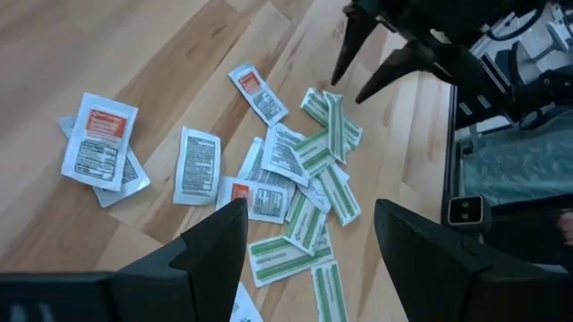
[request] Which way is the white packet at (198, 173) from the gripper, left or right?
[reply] left
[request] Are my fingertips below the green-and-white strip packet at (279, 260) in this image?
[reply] no
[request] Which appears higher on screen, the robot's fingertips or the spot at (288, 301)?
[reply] the robot's fingertips
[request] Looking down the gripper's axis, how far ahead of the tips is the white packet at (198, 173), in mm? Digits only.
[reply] 110
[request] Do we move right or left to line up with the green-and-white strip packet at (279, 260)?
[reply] left
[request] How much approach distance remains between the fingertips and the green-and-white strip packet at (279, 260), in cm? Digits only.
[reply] 10.7
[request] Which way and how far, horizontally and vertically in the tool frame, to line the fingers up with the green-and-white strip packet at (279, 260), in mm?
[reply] 18 left, 107 down
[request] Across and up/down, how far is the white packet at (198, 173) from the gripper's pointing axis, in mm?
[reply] 80 left, 29 down
